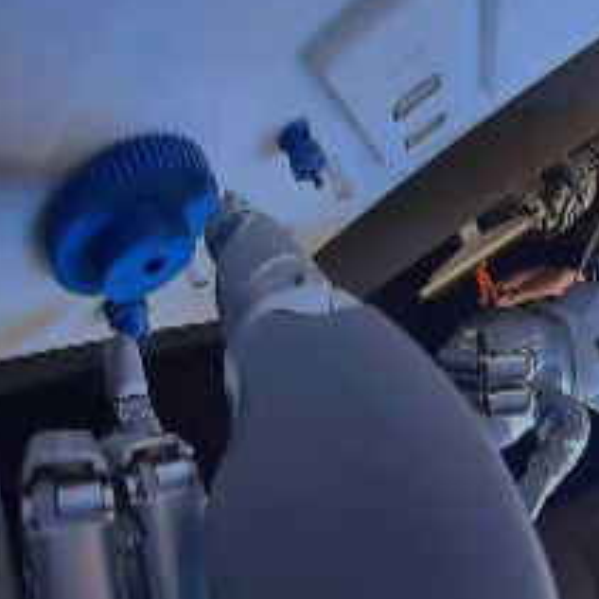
Q: Does point column 398, row 58 appear closer to the camera than point column 342, row 154 in this picture? Reply YES or NO.
A: YES
Q: Figure out whether point column 452, row 103 or point column 163, row 1 is nearer the camera.
A: point column 163, row 1
Q: Which is closer to the camera if you compare point column 325, row 83 and point column 132, row 7?
A: point column 132, row 7
Q: What is the distance between the camera and point column 55, row 63?
A: 7 cm
Q: Could you work out the distance between point column 55, row 63 and point column 452, row 103?
A: 18 cm
Q: I'd like to know the distance between point column 398, row 58 and point column 342, row 154.
A: 6 cm
Q: I'm wondering how far point column 163, row 1 is from point column 325, row 83.
A: 7 cm
